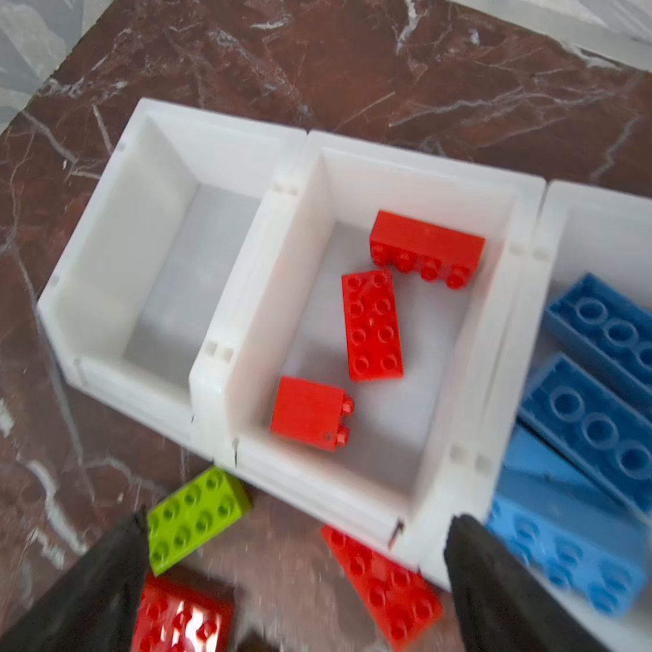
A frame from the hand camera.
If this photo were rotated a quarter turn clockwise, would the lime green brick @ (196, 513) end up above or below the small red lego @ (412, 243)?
above
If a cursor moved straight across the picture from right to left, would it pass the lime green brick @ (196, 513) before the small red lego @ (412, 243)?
no
